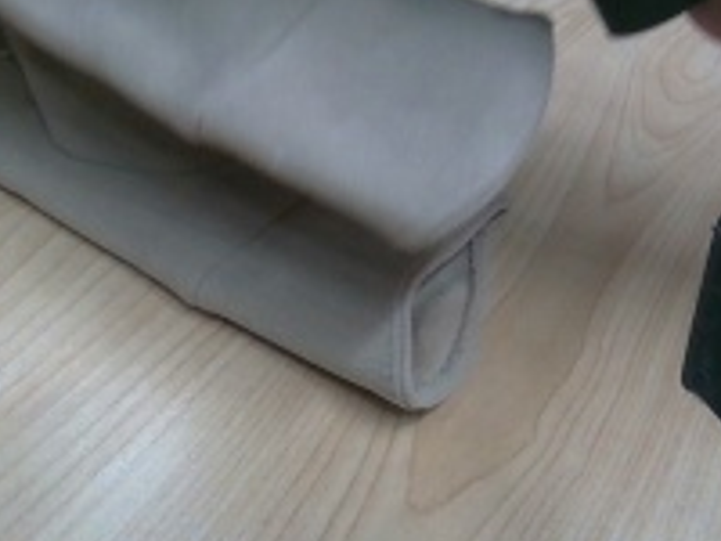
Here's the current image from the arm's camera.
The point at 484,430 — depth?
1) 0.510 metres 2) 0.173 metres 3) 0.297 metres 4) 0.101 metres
2) 0.173 metres
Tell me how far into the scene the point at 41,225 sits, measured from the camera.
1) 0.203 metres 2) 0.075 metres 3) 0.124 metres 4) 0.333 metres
1) 0.203 metres
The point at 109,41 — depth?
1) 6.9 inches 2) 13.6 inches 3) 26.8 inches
1) 6.9 inches
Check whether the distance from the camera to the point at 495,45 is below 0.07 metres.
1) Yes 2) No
2) No
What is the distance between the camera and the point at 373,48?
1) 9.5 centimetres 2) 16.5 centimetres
2) 16.5 centimetres
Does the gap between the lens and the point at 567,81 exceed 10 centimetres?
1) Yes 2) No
1) Yes
